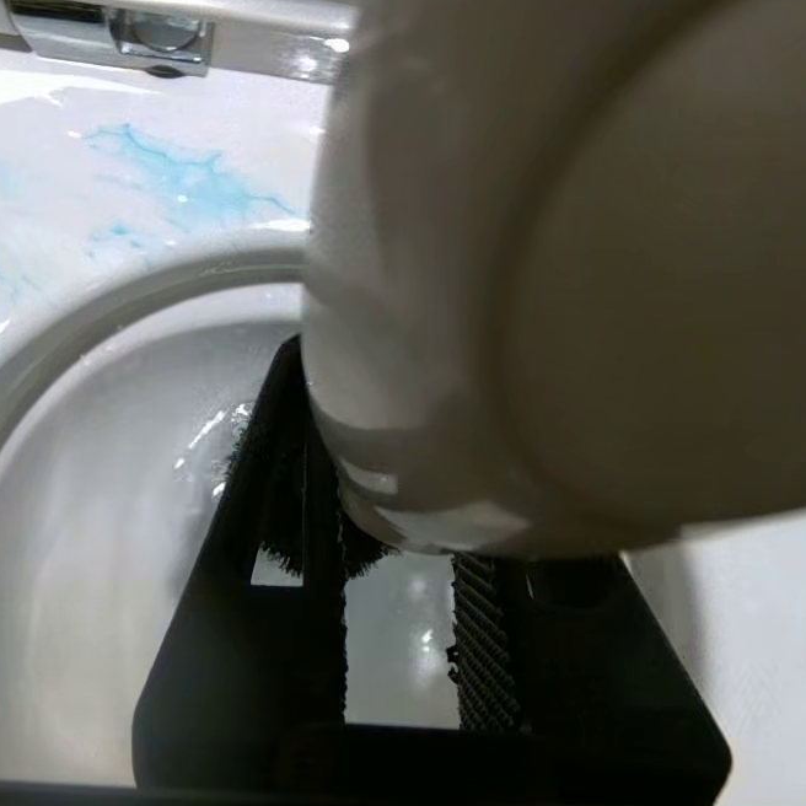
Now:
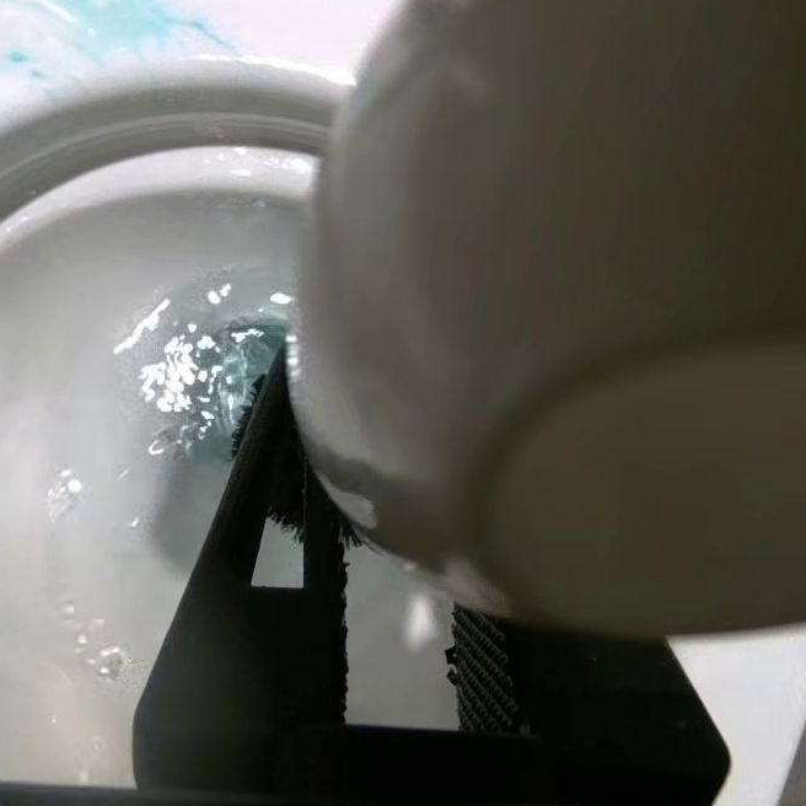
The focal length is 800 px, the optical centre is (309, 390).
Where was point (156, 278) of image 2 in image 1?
[216, 391]
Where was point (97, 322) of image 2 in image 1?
[163, 432]
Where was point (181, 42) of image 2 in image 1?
[259, 213]
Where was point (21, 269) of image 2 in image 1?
[102, 392]
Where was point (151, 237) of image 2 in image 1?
[215, 359]
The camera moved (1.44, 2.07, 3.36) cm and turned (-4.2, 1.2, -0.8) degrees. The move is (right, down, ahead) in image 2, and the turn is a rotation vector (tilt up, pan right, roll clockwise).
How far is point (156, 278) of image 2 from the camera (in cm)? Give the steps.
In image 1: (216, 391)
Lens distortion: small
Corrected for the turn = (216, 391) rotated by (4.2, -1.2, 0.8) degrees = (199, 331)
Shift in y = 331 - 278 = 53 px
Pixels from centre = 331 - 390 = -59 px
Depth = (focal length · move down - pixels from centre · move ahead) / shift = (800 · 2.07 - (-59) · 3.36) / 53 = (1656 - (-198.24)) / 53 = 1854.24 / 53 = 35.0 cm
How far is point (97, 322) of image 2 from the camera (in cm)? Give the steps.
In image 1: (163, 432)
Lens distortion: small
Corrected for the turn = (163, 432) rotated by (4.2, -1.2, 0.8) degrees = (146, 371)
Shift in x = 146 - 97 = 49 px
Pixels from centre = 146 - 309 = -163 px
Depth = (focal length · move right - pixels from centre · move ahead) / shift = (800 · 1.44 - (-163) · 3.36) / 49 = (1152 - (-547.68)) / 49 = 1699.68 / 49 = 34.7 cm
